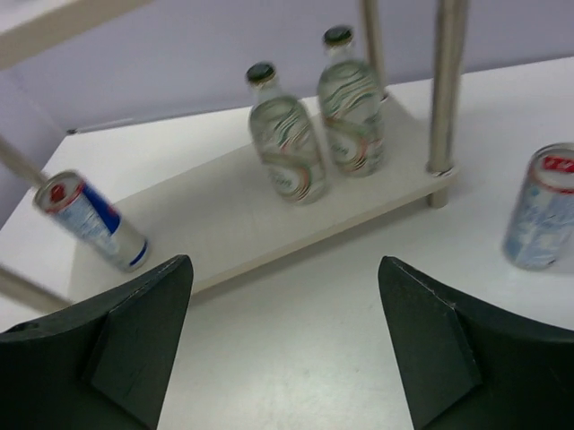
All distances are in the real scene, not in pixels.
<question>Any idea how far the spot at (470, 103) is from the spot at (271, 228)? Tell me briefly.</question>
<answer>Straight line: 36.1 centimetres.</answer>
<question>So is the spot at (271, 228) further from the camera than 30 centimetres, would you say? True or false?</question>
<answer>true</answer>
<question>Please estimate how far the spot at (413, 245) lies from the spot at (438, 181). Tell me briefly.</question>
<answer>Just about 8.0 centimetres.</answer>
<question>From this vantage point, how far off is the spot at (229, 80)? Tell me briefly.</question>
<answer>It's roughly 68.8 centimetres from the lens.</answer>
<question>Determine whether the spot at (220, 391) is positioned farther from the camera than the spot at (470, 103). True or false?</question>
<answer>false</answer>
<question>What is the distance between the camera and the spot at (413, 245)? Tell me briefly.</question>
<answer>Close to 41.3 centimetres.</answer>
